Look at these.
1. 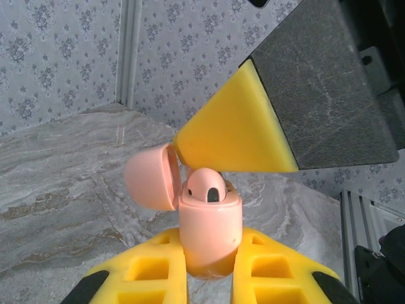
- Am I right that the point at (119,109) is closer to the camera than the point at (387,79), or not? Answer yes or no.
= no
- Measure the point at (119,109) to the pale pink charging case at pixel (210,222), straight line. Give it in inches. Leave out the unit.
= 28.9
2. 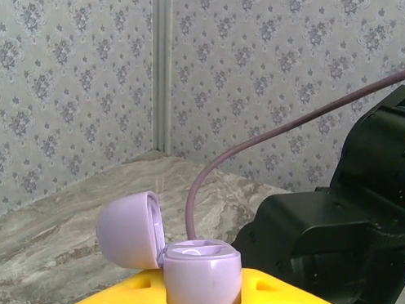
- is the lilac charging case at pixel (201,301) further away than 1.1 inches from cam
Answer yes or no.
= yes
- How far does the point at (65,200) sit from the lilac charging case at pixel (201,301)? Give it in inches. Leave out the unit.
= 26.5
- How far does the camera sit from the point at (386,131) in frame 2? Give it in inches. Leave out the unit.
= 7.0
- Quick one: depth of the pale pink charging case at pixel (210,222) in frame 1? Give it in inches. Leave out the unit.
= 2.7
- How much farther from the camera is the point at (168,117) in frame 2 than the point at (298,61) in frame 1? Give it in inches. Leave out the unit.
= 36.8
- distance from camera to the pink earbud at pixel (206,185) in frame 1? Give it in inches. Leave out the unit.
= 2.9
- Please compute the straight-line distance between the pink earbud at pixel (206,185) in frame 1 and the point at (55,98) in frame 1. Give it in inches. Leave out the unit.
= 26.3
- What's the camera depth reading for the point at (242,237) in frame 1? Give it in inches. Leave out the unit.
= 3.1
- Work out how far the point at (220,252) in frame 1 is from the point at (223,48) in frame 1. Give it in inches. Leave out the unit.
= 25.4
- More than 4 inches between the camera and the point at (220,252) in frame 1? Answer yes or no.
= no
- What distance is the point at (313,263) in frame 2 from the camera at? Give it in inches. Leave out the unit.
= 6.2
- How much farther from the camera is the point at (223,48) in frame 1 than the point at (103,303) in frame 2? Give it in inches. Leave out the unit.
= 22.8
